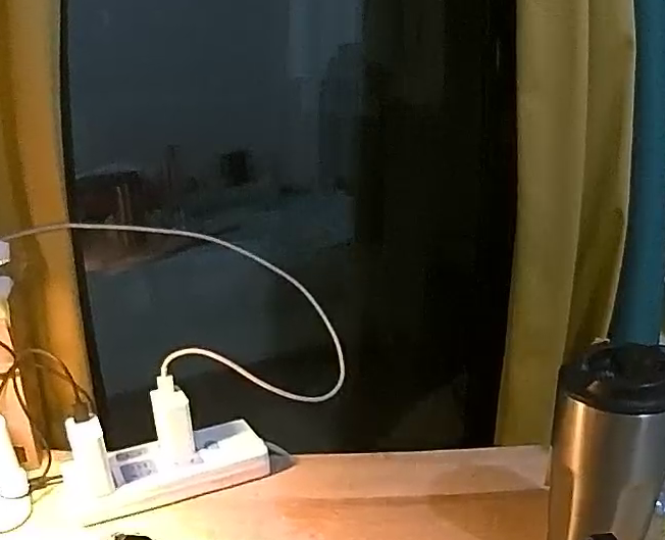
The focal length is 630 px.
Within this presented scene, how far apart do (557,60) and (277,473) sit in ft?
2.302

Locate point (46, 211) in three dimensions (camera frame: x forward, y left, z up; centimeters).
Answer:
(60.1, 29.4, 6.8)

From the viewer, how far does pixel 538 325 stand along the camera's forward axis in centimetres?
96.0

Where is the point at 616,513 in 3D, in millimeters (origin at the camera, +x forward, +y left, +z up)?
(365, -190, -158)

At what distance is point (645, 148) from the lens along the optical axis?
3.093 feet

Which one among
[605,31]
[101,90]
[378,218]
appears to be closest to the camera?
[101,90]

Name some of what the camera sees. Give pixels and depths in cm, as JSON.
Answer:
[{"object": "steel tumbler", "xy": [614, 448], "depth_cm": 35.1}]

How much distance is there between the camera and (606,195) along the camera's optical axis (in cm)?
94.6

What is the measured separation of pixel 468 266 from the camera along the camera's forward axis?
1106 mm

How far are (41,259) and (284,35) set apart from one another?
20.53 inches

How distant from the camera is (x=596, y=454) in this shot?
36.0 centimetres

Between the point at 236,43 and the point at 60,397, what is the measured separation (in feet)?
1.822

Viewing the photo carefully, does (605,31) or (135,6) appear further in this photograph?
(605,31)

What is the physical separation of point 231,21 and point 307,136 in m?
0.218

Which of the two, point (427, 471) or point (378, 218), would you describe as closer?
point (427, 471)

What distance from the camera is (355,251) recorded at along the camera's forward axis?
104.6cm

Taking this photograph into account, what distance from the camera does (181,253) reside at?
34.49 inches

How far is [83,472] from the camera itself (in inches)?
18.79
